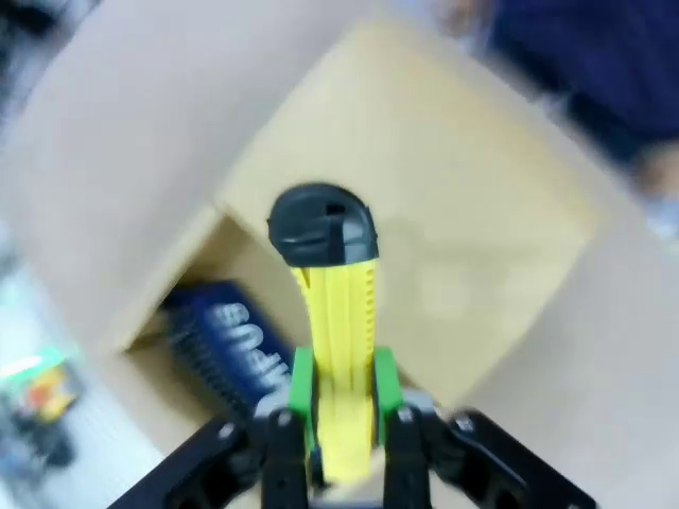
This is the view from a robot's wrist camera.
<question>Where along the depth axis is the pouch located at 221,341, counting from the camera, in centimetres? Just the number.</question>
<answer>29.7</answer>
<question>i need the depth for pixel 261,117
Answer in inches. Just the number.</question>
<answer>15.1</answer>
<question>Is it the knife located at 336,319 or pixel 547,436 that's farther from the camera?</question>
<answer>pixel 547,436</answer>
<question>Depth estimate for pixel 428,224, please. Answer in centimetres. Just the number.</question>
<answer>26.9</answer>
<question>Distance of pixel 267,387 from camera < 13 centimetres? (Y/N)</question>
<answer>N</answer>
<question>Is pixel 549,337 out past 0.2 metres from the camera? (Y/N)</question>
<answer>Y</answer>
